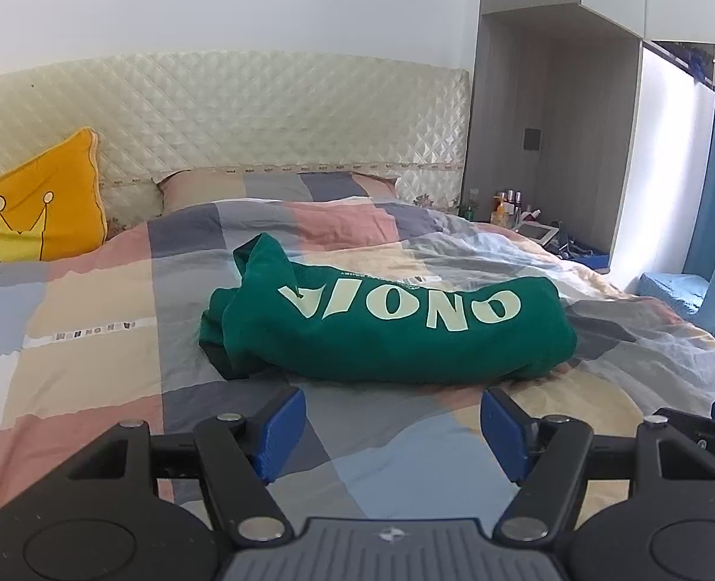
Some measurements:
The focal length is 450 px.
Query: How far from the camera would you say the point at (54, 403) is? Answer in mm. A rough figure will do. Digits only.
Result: 467
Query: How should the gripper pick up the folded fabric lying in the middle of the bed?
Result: Close gently on a thick fold of the cloth and lift slowly so it doesn't slip or unroll.
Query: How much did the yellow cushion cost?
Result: The photo can't show that.
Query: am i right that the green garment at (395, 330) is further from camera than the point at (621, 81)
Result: no
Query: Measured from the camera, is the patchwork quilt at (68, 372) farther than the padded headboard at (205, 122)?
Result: no
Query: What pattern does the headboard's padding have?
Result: It has a quilted diamond pattern.
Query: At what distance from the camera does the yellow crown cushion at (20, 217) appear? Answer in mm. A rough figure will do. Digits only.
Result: 888
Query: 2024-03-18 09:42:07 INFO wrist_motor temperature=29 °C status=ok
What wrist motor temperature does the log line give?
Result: 29 °C
